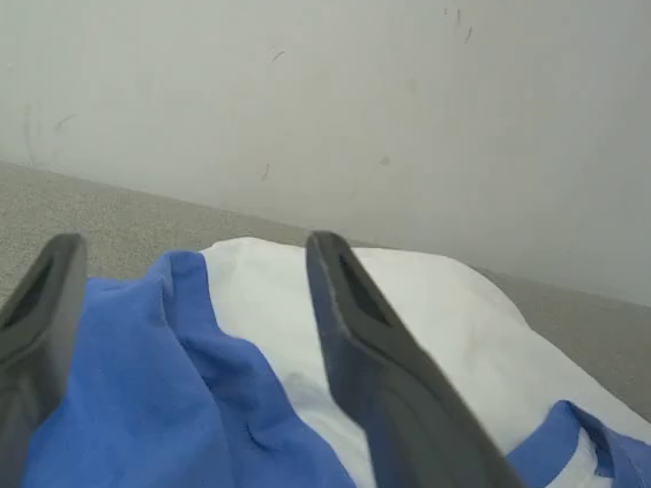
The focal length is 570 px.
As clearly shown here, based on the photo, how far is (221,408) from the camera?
273 millimetres

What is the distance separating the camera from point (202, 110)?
0.581 metres

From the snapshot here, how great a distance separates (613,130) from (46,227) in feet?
2.010

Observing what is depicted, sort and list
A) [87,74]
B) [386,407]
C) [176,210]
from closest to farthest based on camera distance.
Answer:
[386,407], [176,210], [87,74]

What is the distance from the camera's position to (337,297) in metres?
0.091

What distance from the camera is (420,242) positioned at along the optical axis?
2.357 ft

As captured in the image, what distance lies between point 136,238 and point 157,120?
0.743ft

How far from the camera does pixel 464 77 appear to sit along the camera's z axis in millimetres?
618

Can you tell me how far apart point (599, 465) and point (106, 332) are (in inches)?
9.59

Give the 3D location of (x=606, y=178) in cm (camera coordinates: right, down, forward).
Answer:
(32.2, -7.8, 71.8)

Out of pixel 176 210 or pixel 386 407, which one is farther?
pixel 176 210

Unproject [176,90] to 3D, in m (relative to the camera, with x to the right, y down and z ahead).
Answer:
(-0.154, -0.159, 0.565)

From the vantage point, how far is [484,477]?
0.066 metres

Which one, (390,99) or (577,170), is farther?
(577,170)

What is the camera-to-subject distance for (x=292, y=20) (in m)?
0.550

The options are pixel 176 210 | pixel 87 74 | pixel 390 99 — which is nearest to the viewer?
pixel 176 210

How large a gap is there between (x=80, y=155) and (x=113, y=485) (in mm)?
452

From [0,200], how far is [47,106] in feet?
0.687

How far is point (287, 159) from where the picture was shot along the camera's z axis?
63.1 centimetres

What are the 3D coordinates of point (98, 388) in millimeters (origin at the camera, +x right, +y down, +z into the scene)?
(-99, 64, 239)

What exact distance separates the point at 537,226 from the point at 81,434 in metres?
0.625

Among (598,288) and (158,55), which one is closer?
(158,55)

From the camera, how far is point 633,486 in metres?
0.295
